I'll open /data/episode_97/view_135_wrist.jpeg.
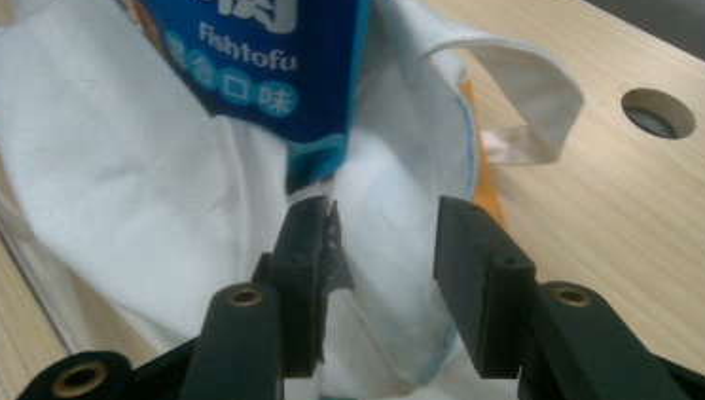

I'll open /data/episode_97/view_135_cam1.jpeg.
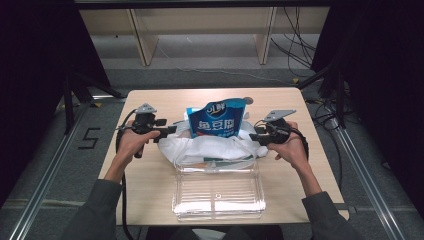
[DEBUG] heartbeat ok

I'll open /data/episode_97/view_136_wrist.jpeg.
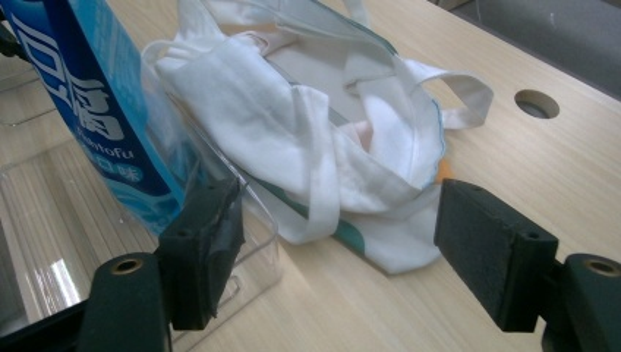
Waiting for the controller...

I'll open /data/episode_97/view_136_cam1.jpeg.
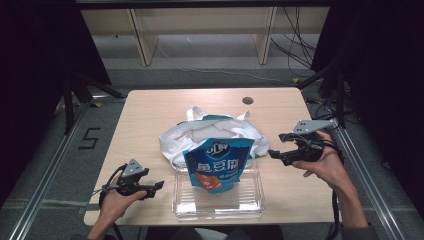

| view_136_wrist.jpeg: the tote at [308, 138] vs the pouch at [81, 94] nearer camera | the pouch |
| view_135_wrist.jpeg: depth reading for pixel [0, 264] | 0.209 m |
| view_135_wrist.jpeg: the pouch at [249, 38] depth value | 0.132 m |
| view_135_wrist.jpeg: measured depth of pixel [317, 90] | 0.140 m |
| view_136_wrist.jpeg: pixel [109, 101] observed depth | 0.148 m |
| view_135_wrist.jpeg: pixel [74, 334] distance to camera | 0.191 m |
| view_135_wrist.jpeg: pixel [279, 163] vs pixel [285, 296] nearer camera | pixel [285, 296] |
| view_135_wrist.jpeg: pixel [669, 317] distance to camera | 0.209 m |
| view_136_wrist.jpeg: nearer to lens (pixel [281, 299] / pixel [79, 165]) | pixel [281, 299] |
